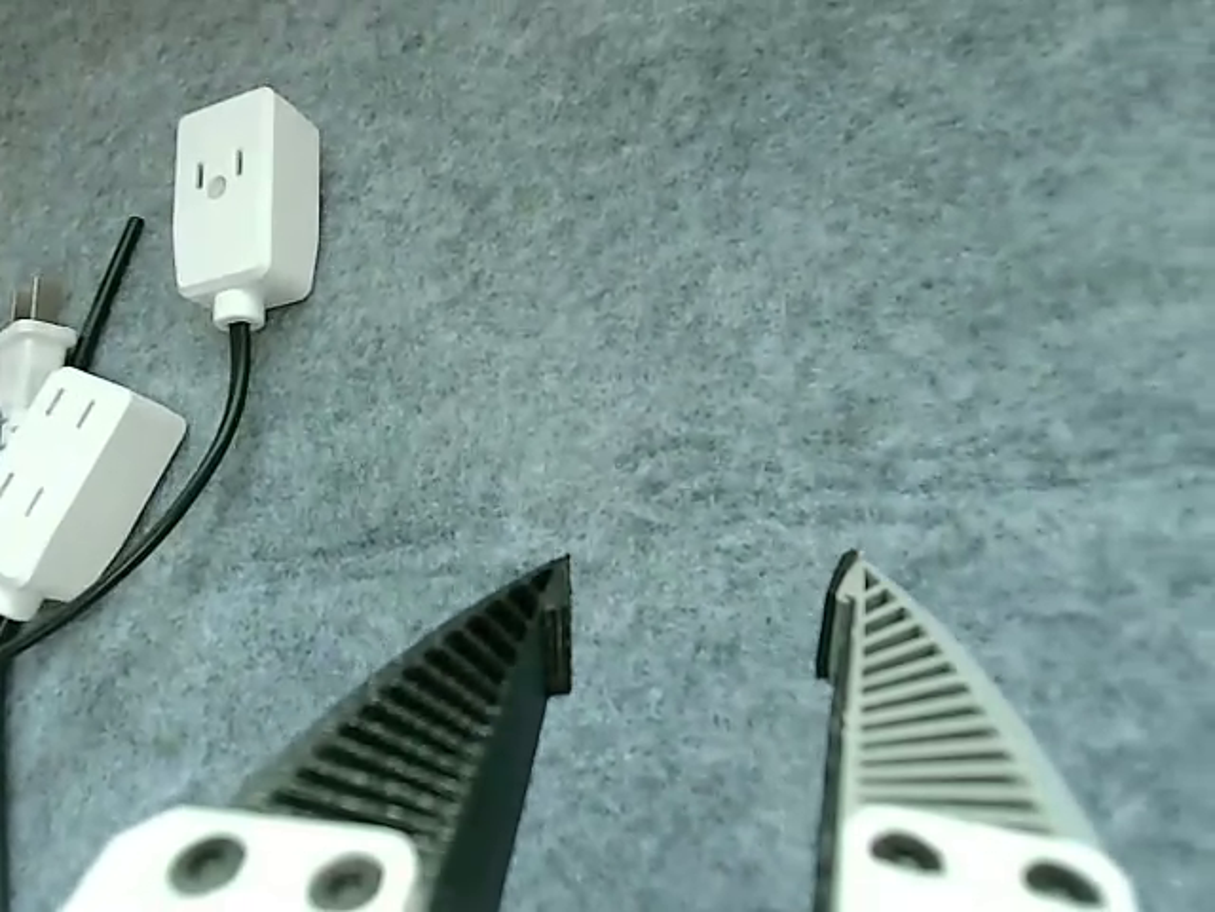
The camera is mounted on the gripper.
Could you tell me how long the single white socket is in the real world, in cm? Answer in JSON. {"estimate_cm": 5.6}
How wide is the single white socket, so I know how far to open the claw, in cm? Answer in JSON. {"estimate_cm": 3.3}
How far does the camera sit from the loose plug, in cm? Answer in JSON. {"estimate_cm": 21.5}
